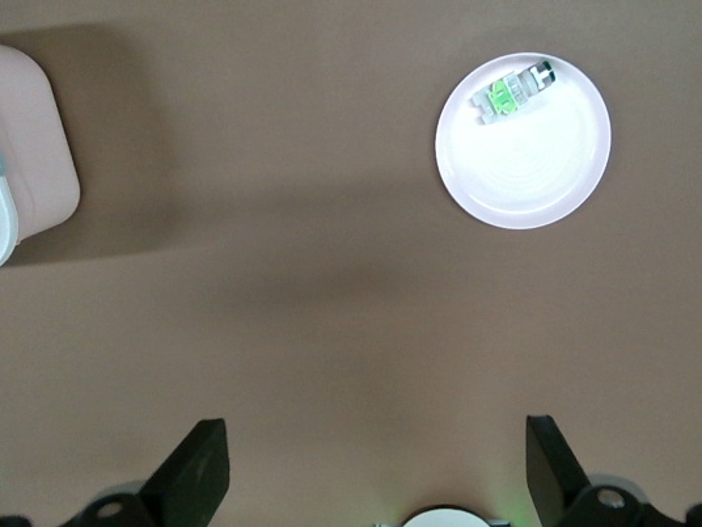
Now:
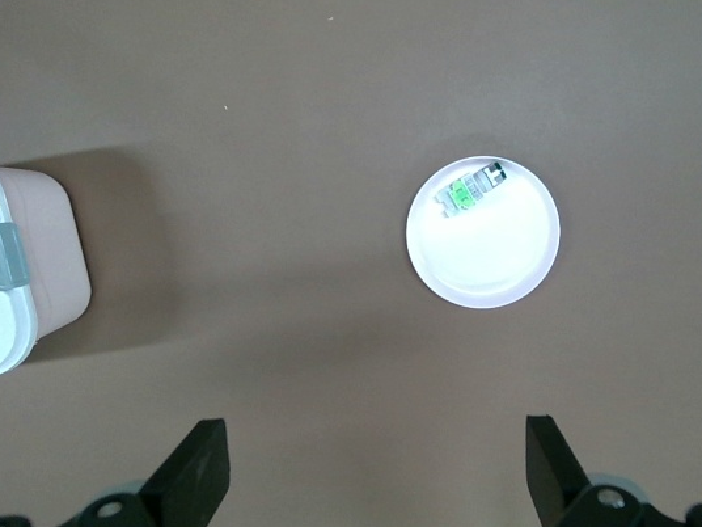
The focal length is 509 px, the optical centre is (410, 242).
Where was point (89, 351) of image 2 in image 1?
[81, 257]
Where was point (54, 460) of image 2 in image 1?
[49, 369]
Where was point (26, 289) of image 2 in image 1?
[2, 180]
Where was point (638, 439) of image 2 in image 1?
[667, 375]
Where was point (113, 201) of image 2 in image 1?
[100, 88]
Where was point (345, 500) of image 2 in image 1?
[354, 421]
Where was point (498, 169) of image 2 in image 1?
[547, 69]
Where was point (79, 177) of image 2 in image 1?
[59, 57]
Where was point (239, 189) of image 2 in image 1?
[245, 80]
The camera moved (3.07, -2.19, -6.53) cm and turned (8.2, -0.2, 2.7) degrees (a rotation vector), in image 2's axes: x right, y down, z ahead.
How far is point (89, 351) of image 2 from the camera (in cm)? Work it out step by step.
In image 1: (81, 257)
Lens distortion: small
Corrected for the turn = (81, 257) rotated by (-8.2, 0.2, -2.7) degrees = (81, 346)
Disparity in x = 81 - 89 = -8 px, too small to triangulate
Depth by eye ≈ 66.9 cm
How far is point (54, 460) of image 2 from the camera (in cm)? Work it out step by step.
In image 1: (49, 369)
Lens distortion: small
Corrected for the turn = (49, 369) rotated by (-8.2, 0.2, -2.7) degrees = (42, 467)
Disparity in x = 42 - 54 = -12 px
Pixels from centre = 42 - 410 = -368 px
Depth = (focal length · move right - pixels from centre · move ahead) / disparity = (509 · 3.07 - (-368) · (-6.53)) / (-12) = (1562.63 - 2403.04) / (-12) = -840.41 / (-12) = 70.0 cm
